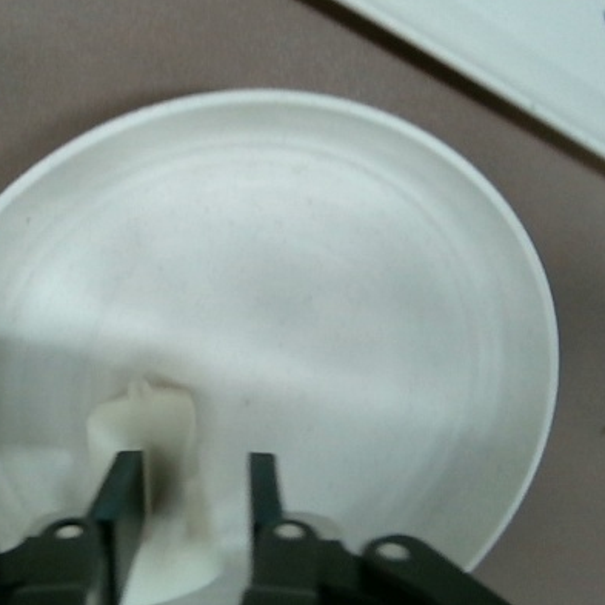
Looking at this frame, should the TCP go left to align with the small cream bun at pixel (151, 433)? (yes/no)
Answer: yes
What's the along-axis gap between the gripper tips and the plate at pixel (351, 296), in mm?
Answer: 25 millimeters
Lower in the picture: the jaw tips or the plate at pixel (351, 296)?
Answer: the jaw tips
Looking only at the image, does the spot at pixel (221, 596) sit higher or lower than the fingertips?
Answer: lower
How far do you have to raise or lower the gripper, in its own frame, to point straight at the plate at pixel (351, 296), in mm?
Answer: up: 57 millimeters
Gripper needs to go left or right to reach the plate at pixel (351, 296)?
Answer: right
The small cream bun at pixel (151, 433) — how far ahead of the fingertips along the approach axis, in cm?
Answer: 1.0 centimeters
